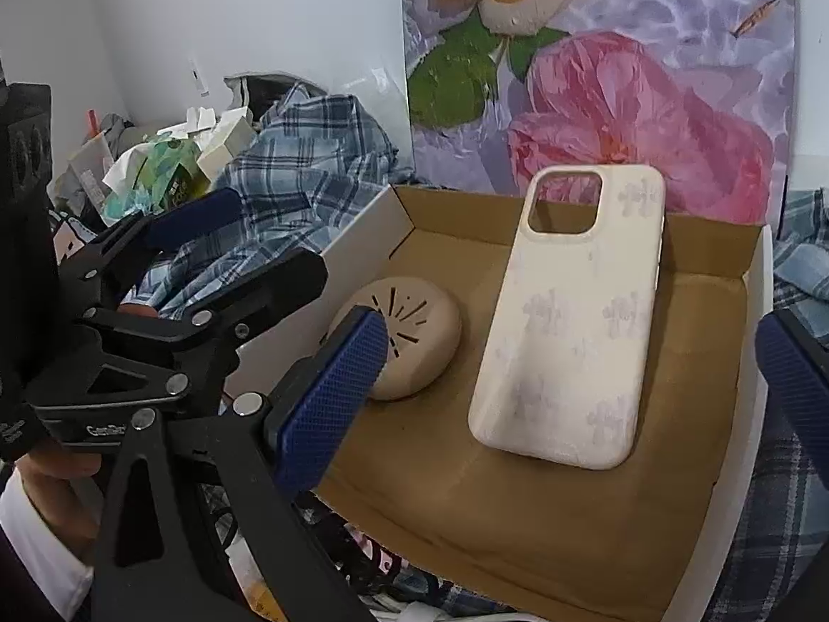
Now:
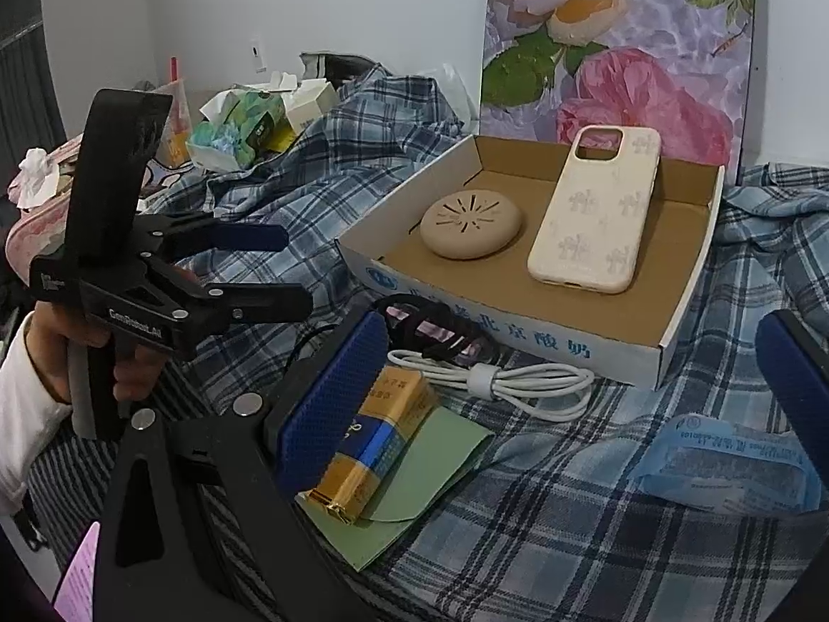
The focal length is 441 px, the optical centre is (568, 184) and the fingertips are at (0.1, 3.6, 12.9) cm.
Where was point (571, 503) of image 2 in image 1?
out of view
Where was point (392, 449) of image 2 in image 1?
out of view
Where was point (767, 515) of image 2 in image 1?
out of view
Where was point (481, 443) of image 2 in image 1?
out of view
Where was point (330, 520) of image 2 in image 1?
out of view
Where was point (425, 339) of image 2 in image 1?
[350, 549]
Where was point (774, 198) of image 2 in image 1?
out of view
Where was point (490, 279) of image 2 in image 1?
[424, 438]
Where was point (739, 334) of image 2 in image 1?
[799, 527]
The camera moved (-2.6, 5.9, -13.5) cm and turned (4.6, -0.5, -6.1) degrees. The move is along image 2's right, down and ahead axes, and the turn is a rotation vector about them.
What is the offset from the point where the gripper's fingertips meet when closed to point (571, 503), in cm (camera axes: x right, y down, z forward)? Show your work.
Same point in image 1: out of view, so can't triangulate
Depth: about 15.7 cm
Right of the camera: about 0.1 cm
Down from the camera: about 14.1 cm
Offset = (right, down, depth) - fingertips = (0.1, 14.1, 15.7) - (0.1, 3.6, 12.9) = (0.0, 10.5, 2.8) cm
Between the fingers? no
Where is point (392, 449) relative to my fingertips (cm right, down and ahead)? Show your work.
Same point in image 1: out of view, so can't triangulate
Depth: about 16.0 cm
Right of the camera: about -7.9 cm
Down from the camera: about 11.9 cm
Offset = (right, down, depth) - fingertips = (-7.9, 11.9, 16.0) - (0.1, 3.6, 12.9) = (-8.0, 8.3, 3.1) cm
Between the fingers? no
